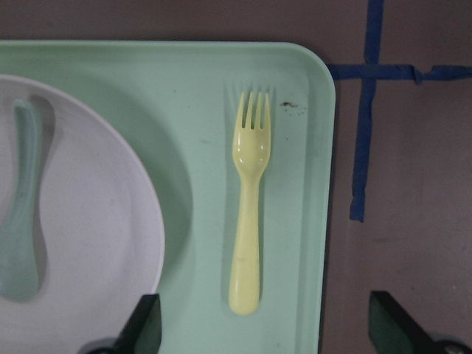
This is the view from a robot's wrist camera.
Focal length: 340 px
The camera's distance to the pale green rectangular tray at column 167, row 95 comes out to 227 mm.
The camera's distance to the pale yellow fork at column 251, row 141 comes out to 223 mm.
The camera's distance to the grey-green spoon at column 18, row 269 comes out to 243 mm.
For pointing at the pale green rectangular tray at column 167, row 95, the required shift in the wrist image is up.
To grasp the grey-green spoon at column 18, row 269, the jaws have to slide left.
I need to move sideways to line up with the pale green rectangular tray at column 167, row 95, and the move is 59 mm to the left.
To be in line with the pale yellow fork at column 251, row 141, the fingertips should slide 3 mm to the left.
